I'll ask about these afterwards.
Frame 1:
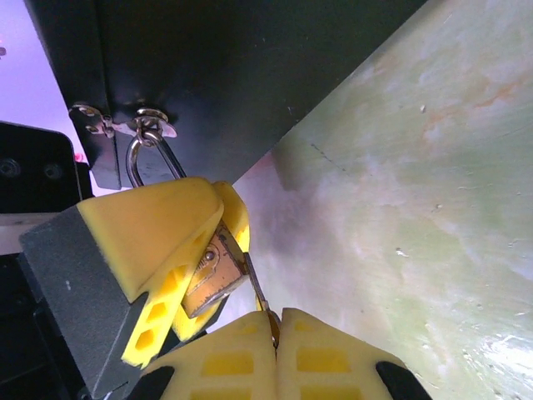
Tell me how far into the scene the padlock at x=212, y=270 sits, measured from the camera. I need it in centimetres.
10.5 cm
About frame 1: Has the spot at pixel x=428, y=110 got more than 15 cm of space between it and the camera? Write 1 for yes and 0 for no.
0
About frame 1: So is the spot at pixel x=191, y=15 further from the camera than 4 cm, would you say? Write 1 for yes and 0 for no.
1
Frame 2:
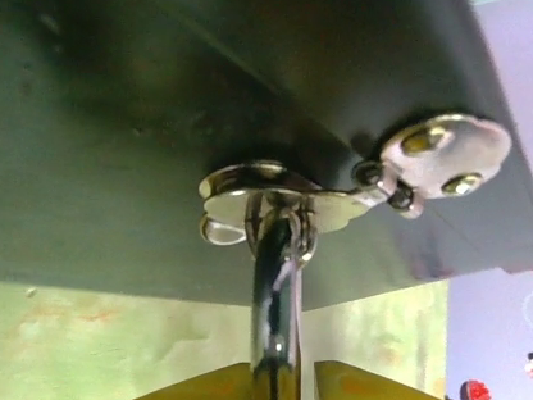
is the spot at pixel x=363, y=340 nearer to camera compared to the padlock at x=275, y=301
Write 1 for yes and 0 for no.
0
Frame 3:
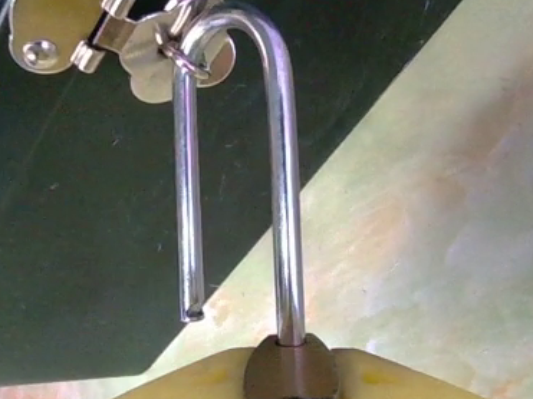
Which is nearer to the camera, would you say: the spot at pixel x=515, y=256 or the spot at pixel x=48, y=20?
The spot at pixel x=48, y=20
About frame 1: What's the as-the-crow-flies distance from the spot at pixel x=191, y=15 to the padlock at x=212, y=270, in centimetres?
7.4 cm
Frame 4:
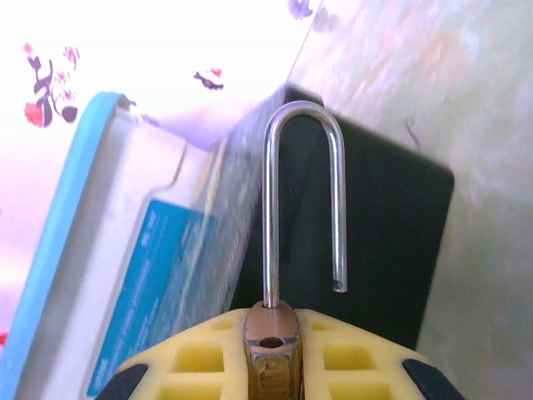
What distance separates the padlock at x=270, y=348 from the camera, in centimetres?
6.9 cm
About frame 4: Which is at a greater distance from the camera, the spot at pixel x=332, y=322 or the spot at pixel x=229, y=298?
The spot at pixel x=229, y=298
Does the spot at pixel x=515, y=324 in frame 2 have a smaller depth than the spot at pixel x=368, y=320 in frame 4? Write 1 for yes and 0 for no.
0
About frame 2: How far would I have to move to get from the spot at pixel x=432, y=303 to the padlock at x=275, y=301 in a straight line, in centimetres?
47.1 cm
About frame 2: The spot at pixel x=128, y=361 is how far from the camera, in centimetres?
17.1 cm
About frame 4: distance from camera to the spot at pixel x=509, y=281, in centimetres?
10.9 cm
